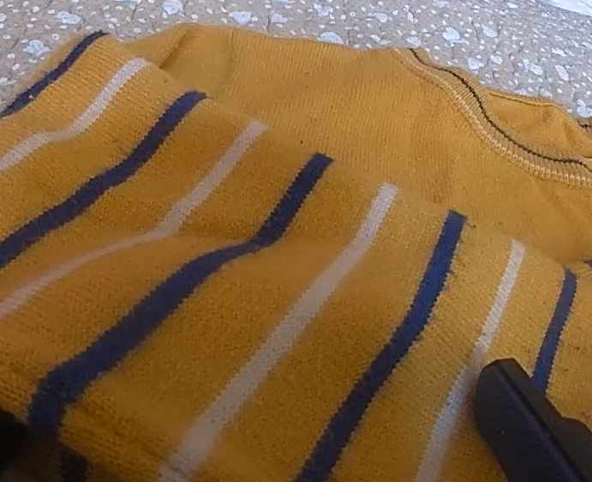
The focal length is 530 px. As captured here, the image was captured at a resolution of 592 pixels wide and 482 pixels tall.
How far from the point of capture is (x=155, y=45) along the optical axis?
19.5cm

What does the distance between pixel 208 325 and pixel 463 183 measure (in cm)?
13.8

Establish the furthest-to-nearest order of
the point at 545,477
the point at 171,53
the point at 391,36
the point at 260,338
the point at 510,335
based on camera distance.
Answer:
1. the point at 391,36
2. the point at 171,53
3. the point at 510,335
4. the point at 260,338
5. the point at 545,477

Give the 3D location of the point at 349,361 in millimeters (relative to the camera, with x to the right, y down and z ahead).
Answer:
(11, 24, 103)

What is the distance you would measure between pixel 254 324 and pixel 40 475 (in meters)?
0.054

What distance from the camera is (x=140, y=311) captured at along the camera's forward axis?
9.4 cm

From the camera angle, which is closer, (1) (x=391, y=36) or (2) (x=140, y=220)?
(2) (x=140, y=220)

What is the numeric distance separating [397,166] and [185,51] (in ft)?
0.316

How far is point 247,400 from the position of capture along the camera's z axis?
3.57 inches

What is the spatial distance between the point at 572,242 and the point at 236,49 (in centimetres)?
16.2

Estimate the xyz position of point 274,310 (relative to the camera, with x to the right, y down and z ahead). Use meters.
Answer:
(-0.004, 0.014, 0.104)

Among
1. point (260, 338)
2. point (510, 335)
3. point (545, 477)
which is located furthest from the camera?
point (510, 335)

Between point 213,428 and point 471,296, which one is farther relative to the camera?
point 471,296

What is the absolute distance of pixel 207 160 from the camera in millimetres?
136

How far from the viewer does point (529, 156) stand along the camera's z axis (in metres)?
0.222

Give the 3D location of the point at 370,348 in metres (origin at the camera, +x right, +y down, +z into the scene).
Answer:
(0.016, 0.022, 0.107)

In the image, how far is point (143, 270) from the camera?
0.332 feet

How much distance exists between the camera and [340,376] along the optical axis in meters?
0.101

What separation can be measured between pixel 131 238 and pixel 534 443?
9.1 cm

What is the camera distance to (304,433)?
0.297ft

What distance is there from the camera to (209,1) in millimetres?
261

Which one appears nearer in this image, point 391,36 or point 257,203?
point 257,203

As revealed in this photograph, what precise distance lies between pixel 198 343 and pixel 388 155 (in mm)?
127
